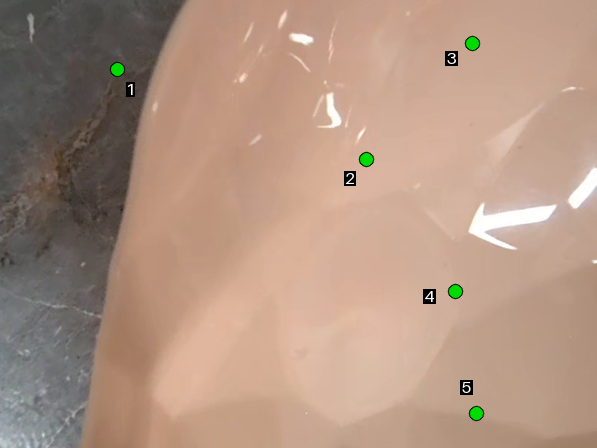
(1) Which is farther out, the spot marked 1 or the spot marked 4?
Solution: The spot marked 4
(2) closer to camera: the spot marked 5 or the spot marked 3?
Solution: The spot marked 3
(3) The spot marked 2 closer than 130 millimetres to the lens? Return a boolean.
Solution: False
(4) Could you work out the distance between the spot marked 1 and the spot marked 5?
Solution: 184 millimetres
